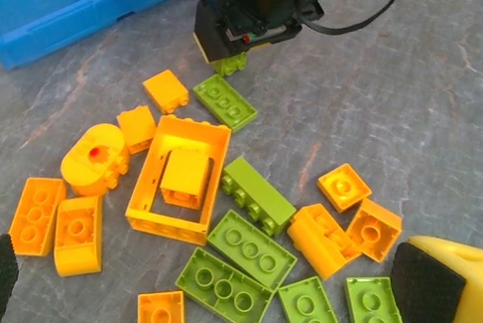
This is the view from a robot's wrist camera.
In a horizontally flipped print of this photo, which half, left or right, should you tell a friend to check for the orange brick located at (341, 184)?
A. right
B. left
B. left
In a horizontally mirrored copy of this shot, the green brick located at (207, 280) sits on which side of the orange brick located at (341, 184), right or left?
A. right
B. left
A. right
